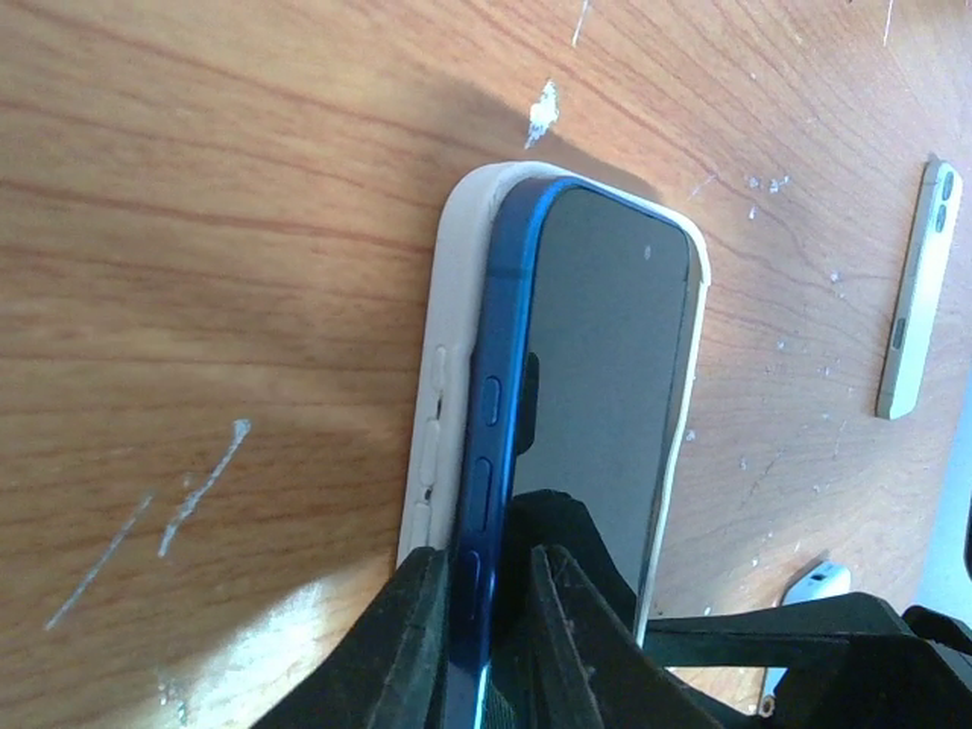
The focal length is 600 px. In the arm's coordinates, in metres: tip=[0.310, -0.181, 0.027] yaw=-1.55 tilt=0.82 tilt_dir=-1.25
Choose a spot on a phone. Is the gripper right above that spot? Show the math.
Phone: at (939, 198)
Spot straight below the gripper: (489, 583)
Error right in the image ≈ 0.349 m
Error up in the image ≈ 0.075 m
Image right, in the arm's axes = (cos(yaw), sin(yaw)) = (cos(-1.55), sin(-1.55)) = (0.021, -1.000)
Image up, in the arm's axes = (-sin(yaw), cos(yaw)) = (1.000, 0.021)
Move = error right * image right + error up * image up = 0.349 * (0.021, -1.000) + 0.075 * (1.000, 0.021) = (0.082, -0.347) m
New position = tip + move = (0.310, -0.181) + (0.082, -0.347) = (0.392, -0.528) m
Length of the move = sqrt(0.082^2 + (-0.347)^2) = 0.357 m
Lined up (within 0.02 m)? 0.357 >= 0.02, so no
